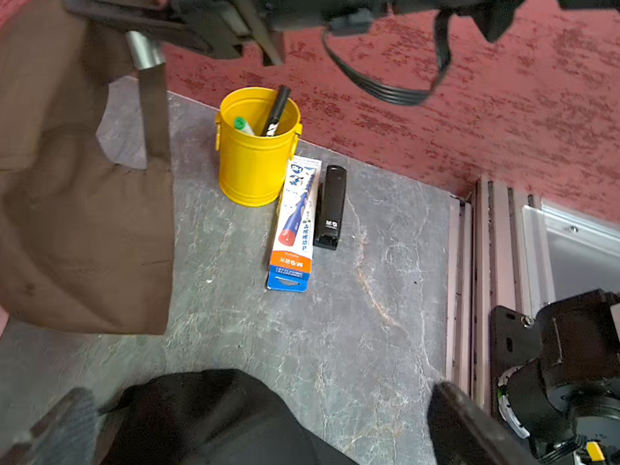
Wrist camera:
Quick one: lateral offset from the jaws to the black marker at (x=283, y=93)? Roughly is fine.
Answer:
3 centimetres right.
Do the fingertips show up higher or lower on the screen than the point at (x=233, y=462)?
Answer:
The fingertips are higher in the 2D image.
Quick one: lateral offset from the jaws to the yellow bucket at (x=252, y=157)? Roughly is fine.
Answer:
1 centimetre left.
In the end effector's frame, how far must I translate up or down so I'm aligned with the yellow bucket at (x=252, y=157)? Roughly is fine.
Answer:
It's 9 centimetres down.
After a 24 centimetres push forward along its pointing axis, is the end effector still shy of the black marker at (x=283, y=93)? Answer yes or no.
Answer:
Yes.
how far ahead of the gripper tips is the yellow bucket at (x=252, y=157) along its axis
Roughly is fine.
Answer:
Roughly 36 centimetres.
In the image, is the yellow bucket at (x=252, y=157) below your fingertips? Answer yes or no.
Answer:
No.
